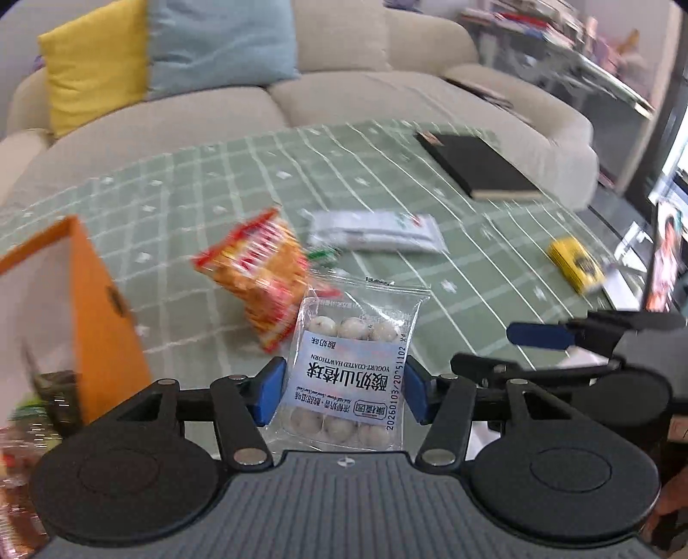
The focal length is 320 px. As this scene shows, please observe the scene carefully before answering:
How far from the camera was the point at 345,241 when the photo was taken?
12.29 inches

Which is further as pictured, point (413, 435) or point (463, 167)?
point (463, 167)

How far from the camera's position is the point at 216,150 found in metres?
0.470

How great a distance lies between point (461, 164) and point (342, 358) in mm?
426

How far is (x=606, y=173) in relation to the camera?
158.0cm

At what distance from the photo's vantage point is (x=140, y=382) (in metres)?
0.177

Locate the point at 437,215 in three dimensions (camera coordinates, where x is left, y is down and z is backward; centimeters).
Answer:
(-11.2, -8.8, -37.4)

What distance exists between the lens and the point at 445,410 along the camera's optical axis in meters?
0.080

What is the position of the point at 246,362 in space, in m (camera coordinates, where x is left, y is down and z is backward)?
(0.076, 0.057, -0.234)

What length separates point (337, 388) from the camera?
0.137 metres

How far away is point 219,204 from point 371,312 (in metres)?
0.290

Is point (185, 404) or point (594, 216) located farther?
point (594, 216)

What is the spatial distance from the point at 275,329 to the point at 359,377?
0.370ft

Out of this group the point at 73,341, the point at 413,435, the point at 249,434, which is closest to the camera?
the point at 249,434

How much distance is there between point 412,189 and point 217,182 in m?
0.265

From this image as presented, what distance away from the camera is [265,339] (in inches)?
9.31

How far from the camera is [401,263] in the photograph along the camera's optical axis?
31.5 centimetres
